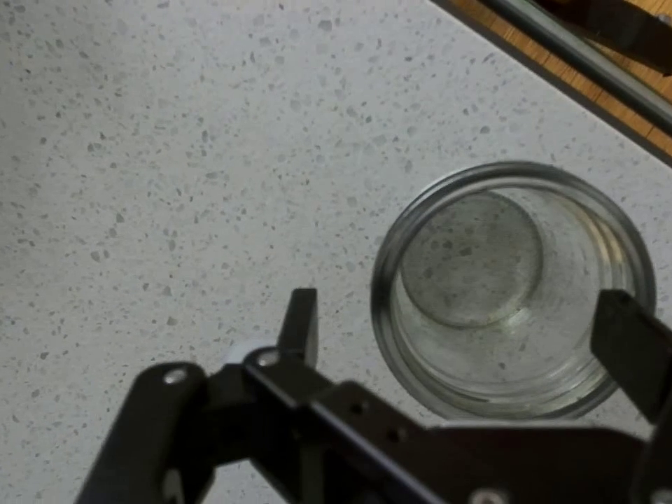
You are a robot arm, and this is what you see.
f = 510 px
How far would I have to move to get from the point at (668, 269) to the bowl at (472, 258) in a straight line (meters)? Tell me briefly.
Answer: I'd say 0.088 m.
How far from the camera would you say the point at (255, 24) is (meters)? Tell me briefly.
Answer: Around 0.211 m.
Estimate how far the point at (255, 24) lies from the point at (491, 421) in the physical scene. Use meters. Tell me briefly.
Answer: Just about 0.195 m.
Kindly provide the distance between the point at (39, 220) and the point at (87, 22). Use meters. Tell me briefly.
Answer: ~0.086 m
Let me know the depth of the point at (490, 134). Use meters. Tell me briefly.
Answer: Maybe 0.215 m.
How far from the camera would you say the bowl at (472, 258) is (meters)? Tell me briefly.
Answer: It's 0.224 m away.
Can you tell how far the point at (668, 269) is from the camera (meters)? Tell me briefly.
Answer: Roughly 0.222 m.
